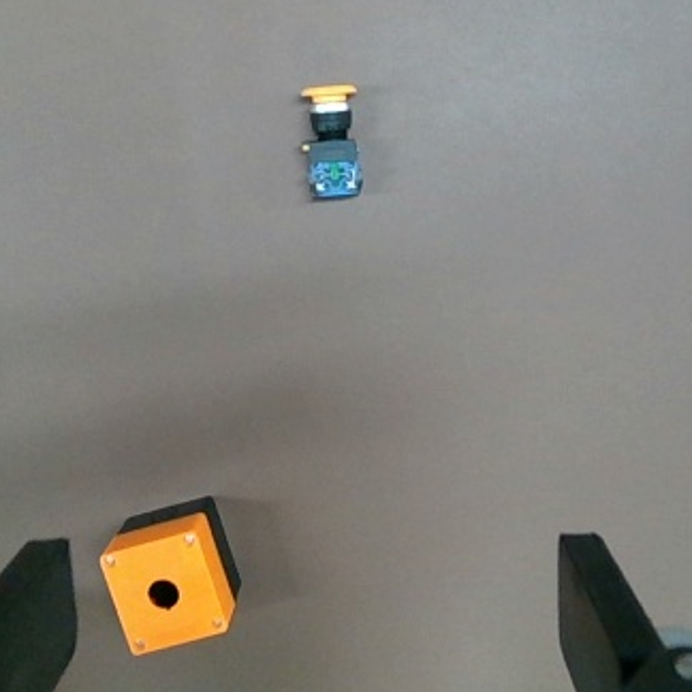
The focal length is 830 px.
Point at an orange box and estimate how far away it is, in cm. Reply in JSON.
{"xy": [167, 567], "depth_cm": 57.2}
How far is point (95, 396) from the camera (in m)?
0.622
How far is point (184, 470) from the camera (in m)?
0.628
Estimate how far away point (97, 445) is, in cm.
62.7
